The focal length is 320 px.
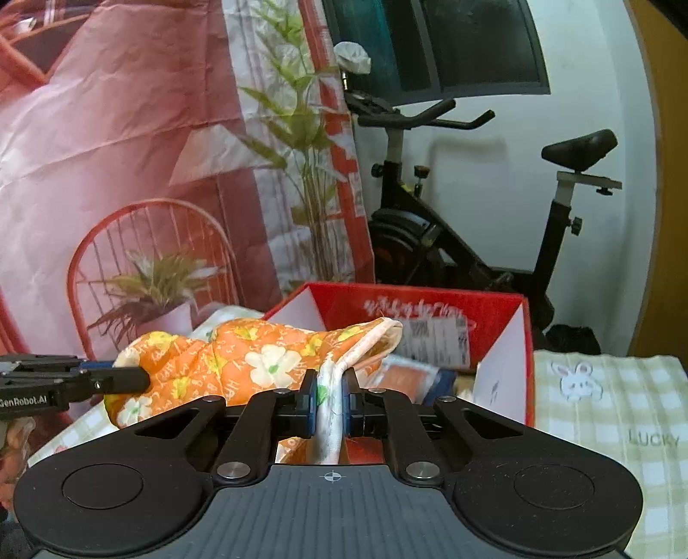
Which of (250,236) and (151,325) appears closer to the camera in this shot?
(151,325)

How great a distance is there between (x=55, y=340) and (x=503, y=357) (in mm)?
766

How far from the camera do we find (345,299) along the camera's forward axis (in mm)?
453

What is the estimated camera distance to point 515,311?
338 mm

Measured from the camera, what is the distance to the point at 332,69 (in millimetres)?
825

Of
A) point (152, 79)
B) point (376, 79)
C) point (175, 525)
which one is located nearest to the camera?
point (175, 525)

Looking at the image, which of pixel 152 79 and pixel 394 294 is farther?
pixel 152 79

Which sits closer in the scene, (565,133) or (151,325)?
(151,325)

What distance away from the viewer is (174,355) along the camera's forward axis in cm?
21.1

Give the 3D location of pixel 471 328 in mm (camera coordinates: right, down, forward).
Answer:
(178, 35, 376)

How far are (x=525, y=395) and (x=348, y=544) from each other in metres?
0.229

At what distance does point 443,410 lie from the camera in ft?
0.279

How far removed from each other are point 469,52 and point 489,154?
19.21 inches

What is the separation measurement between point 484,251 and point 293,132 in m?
0.862

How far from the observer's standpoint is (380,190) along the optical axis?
117.5 cm

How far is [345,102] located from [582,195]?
0.881 metres

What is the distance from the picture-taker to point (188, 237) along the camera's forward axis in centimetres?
66.6

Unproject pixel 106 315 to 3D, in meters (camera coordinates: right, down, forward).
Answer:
(-0.466, 0.032, 0.555)

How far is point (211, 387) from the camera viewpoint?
181 millimetres

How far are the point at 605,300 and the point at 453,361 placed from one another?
100.3 centimetres

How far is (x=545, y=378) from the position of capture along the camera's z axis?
368 mm

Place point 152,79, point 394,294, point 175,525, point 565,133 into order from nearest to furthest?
point 175,525
point 394,294
point 152,79
point 565,133

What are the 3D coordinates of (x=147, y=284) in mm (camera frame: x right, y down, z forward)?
(-392, -36, 614)
